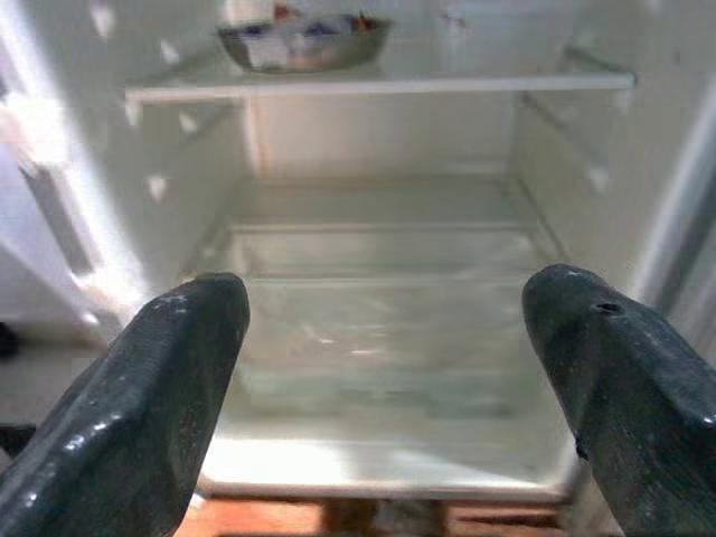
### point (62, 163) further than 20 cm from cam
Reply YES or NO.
YES

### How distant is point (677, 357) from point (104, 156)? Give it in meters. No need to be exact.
It's about 0.38 m.

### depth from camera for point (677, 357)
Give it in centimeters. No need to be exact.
About 6 cm from the camera.

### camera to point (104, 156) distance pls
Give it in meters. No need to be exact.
Maybe 0.34 m.

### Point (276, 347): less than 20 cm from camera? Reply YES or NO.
NO

